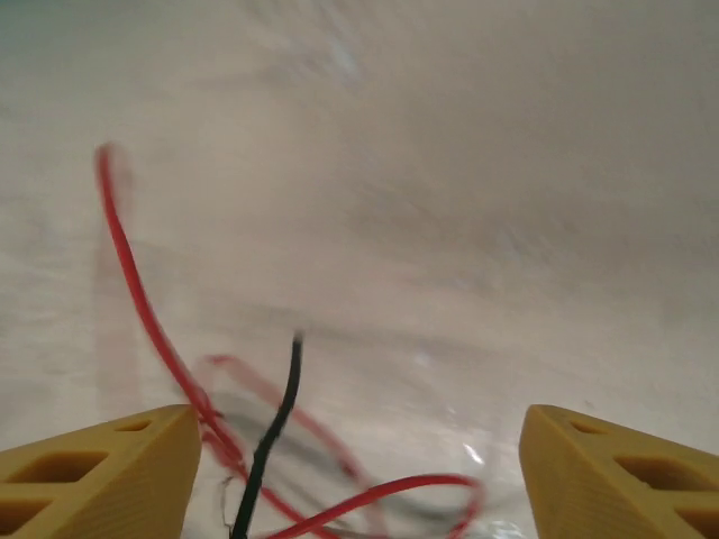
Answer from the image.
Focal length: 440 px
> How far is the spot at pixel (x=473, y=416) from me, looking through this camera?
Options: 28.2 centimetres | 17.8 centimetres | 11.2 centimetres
17.8 centimetres
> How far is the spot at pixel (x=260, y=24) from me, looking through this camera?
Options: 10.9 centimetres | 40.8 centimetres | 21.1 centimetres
21.1 centimetres
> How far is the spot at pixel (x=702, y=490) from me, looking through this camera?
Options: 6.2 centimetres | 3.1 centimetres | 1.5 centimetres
6.2 centimetres
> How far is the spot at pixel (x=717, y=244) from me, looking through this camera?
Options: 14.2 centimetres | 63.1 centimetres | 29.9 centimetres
14.2 centimetres
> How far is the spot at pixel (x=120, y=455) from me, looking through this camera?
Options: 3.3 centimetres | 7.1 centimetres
7.1 centimetres
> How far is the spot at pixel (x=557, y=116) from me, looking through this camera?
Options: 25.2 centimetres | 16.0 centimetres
16.0 centimetres
